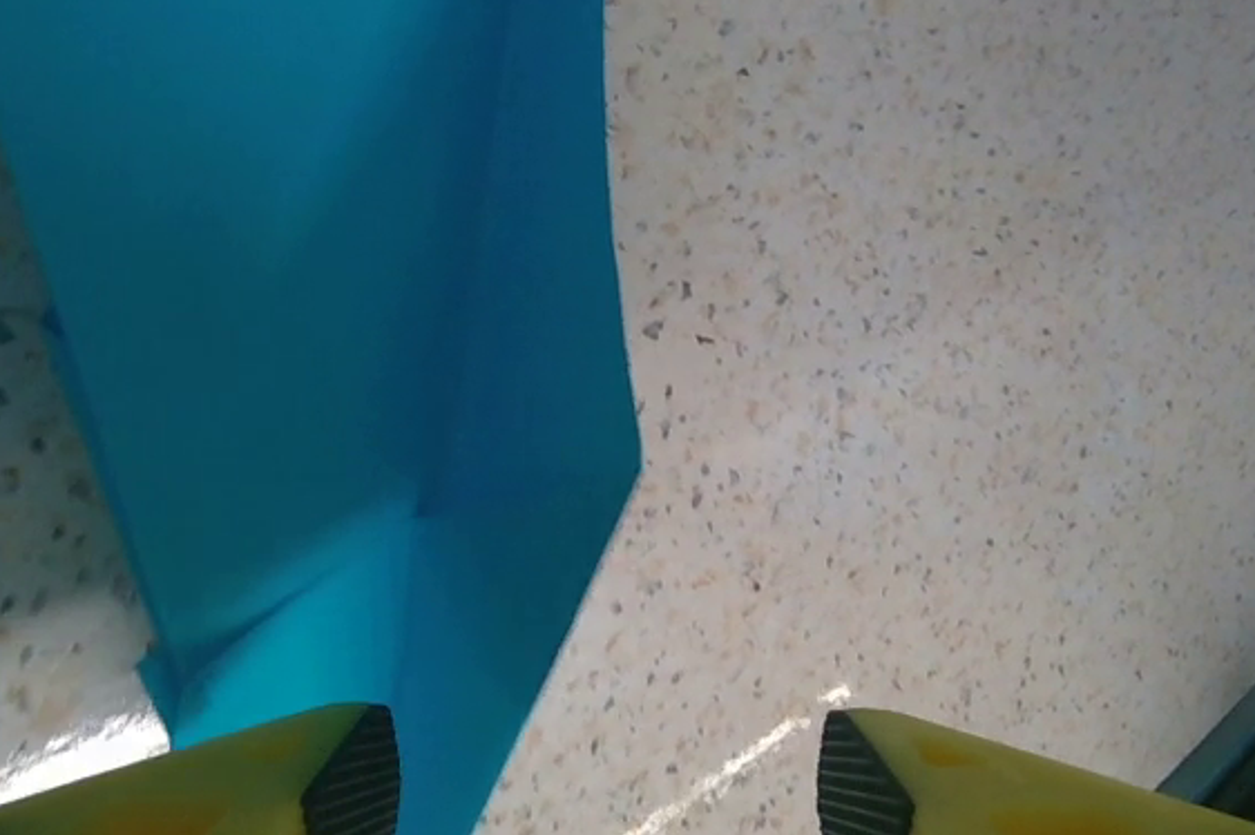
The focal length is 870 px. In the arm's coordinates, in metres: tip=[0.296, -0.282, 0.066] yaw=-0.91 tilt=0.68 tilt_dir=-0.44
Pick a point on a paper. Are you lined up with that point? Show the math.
Paper: pixel (329, 273)
Going straight down, the gripper lands at: (412, 598)
Gap right in the image ≈ -0.010 m
Gap up in the image ≈ 0.049 m
Image right, in the arm's axes = (cos(yaw), sin(yaw)) = (cos(-0.91), sin(-0.91)) = (0.614, -0.790)
Image up, in the arm's axes = (-sin(yaw), cos(yaw)) = (0.790, 0.614)
Move = gap right × image right + gap up × image up = -0.010 × (0.614, -0.790) + 0.049 × (0.790, 0.614) = (0.033, 0.038) m
Goal = tip + move = (0.296, -0.282) + (0.033, 0.038) = (0.329, -0.244) m
Distance to move = √(0.033² + 0.038²) = 0.050 m
Lined up (within 0.02 m)? 0.050 ≥ 0.02, so no
